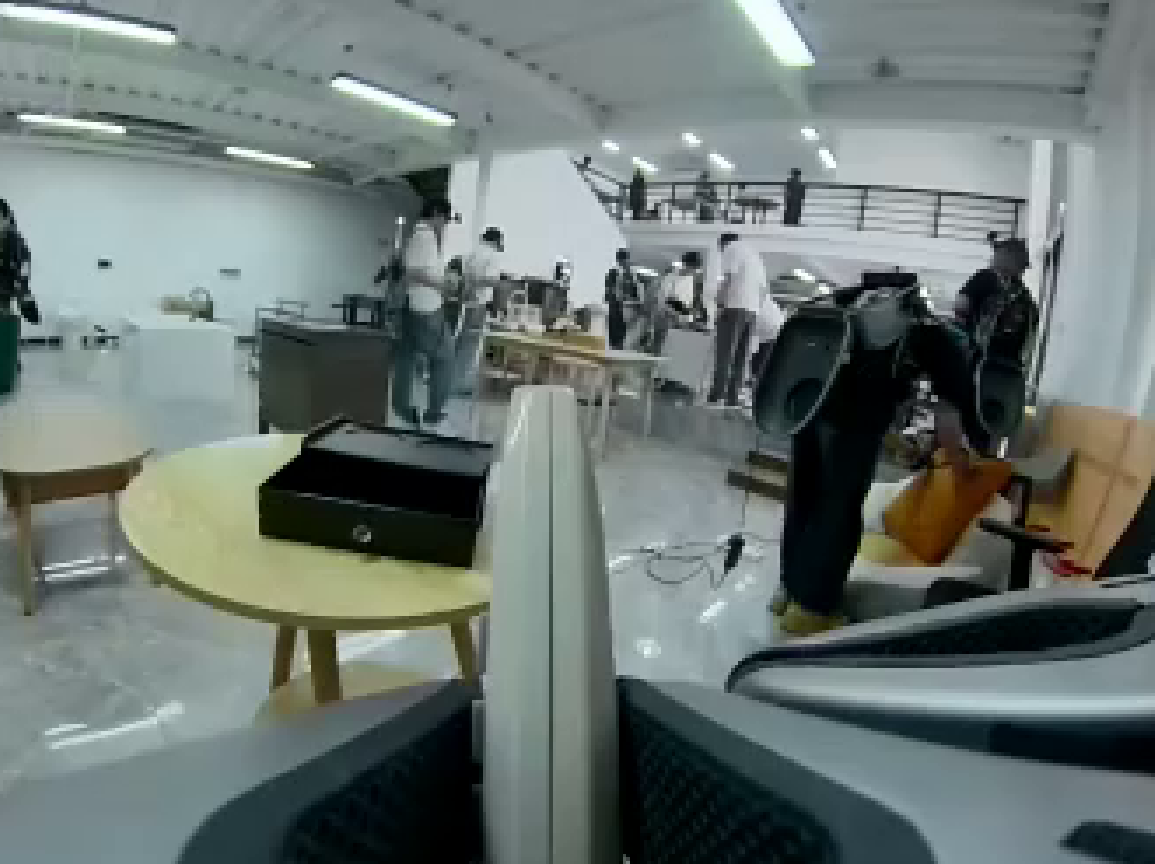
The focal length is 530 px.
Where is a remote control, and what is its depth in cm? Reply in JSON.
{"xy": [551, 694], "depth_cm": 8.9}
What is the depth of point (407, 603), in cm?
50.0
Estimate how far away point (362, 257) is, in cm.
555.8
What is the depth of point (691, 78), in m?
3.85
